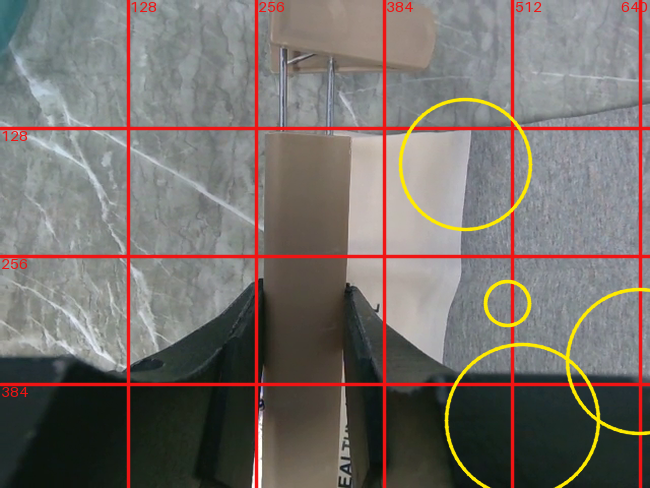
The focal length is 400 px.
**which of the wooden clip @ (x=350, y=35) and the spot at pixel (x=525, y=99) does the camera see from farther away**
spot at pixel (x=525, y=99)

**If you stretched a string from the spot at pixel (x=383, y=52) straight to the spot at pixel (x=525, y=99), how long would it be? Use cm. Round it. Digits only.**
11

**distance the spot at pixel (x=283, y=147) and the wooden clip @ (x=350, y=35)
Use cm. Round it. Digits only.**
4

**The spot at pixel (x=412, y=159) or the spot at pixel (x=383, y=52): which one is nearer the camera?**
spot at pixel (x=383, y=52)

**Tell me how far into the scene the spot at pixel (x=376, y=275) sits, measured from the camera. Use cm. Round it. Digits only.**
21

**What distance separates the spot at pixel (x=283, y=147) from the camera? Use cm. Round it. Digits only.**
12

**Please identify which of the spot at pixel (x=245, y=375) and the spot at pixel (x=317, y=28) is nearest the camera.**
spot at pixel (x=245, y=375)

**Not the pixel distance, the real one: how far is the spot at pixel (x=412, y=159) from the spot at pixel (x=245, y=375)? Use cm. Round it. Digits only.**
17

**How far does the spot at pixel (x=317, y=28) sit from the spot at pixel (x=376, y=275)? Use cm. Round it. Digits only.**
12

